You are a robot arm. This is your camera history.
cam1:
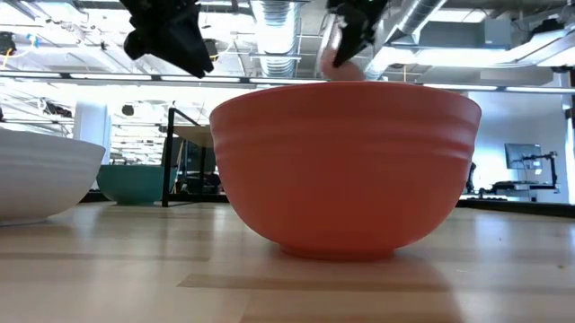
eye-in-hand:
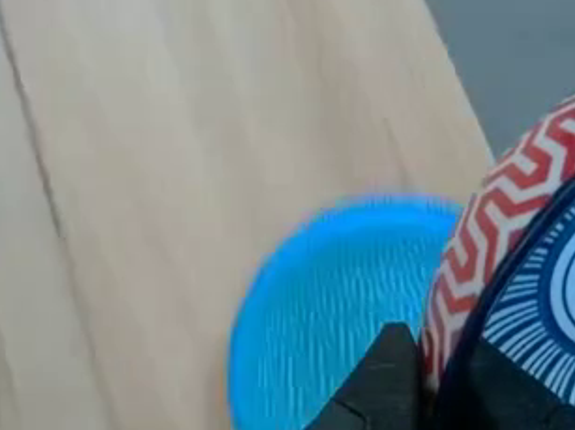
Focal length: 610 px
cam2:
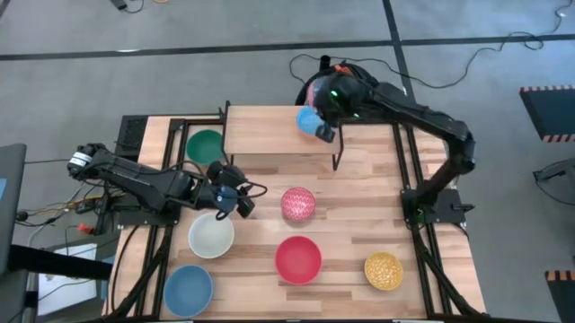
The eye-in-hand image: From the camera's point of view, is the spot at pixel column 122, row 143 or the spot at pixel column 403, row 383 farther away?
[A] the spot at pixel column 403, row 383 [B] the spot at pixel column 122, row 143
[B] the spot at pixel column 122, row 143
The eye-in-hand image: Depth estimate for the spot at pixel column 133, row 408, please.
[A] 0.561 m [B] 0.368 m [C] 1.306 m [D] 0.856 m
[B] 0.368 m
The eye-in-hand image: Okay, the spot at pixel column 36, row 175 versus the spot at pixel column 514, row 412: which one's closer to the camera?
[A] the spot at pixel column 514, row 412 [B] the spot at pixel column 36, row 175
[A] the spot at pixel column 514, row 412
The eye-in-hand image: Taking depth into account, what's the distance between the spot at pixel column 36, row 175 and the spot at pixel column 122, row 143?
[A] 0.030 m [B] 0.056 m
[B] 0.056 m
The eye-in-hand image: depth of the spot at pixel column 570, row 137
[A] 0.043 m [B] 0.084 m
[B] 0.084 m
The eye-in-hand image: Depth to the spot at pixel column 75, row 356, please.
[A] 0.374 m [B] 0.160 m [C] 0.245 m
[A] 0.374 m
